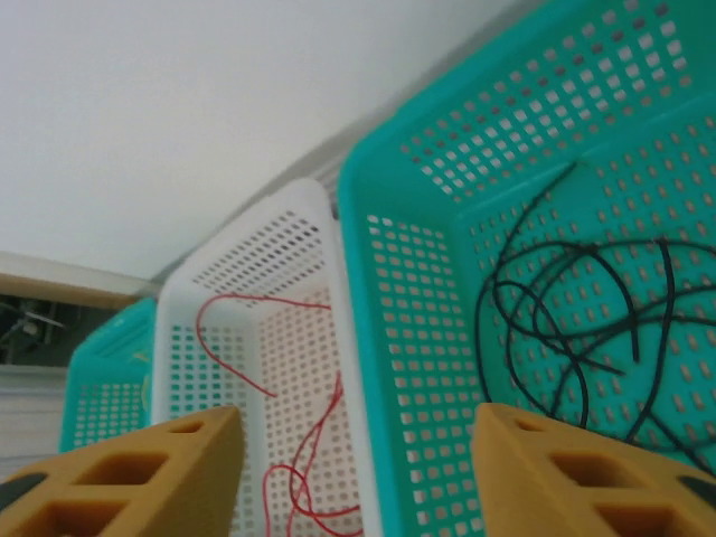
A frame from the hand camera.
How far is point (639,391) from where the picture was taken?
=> 25.6 cm.
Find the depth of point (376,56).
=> 34.4 cm.
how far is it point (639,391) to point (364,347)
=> 16.4 cm.
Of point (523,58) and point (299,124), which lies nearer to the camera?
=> Point (523,58).
